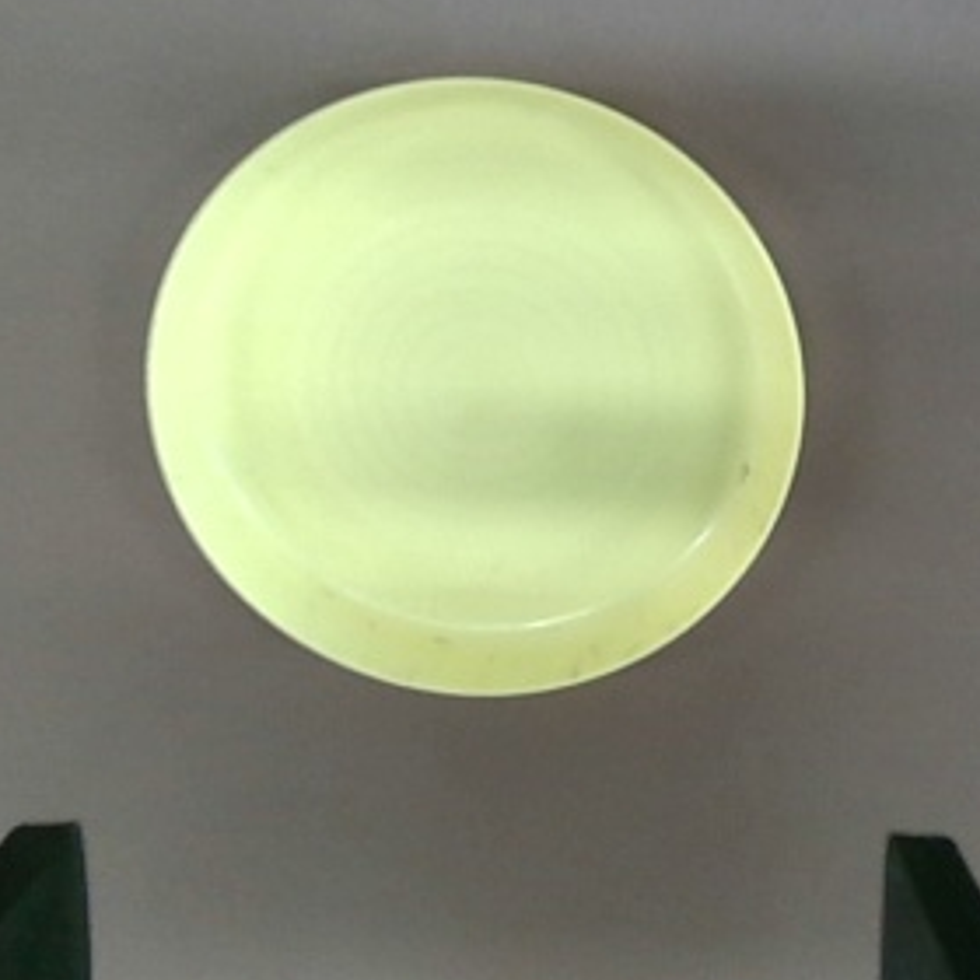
Tell me if the round pastel-yellow plate is wider than 14 inches. Yes or no?
Answer:
no
